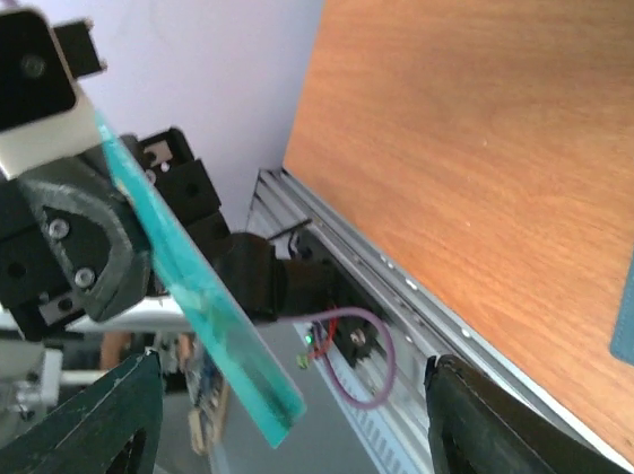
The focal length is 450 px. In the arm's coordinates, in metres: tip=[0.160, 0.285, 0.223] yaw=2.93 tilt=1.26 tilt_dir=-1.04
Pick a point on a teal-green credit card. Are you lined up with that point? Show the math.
Teal-green credit card: at (224, 330)
Where the gripper would land if lowered straight down: (293, 377)
Offset right in the image: about -0.013 m
Offset up in the image: about 0.011 m
Image right, in the arm's axes = (cos(yaw), sin(yaw)) = (cos(2.93), sin(2.93)) = (-0.978, 0.210)
Image up, in the arm's axes = (-sin(yaw), cos(yaw)) = (-0.210, -0.978)
Move = offset right * image right + offset up * image up = -0.013 * (-0.978, 0.210) + 0.011 * (-0.210, -0.978) = (0.010, -0.013) m
Goal = tip + move = (0.160, 0.285) + (0.010, -0.013) = (0.170, 0.272) m
Length of the move = sqrt(0.010^2 + (-0.013)^2) = 0.016 m
Lined up (within 0.02 m)? 0.016 < 0.02, so yes
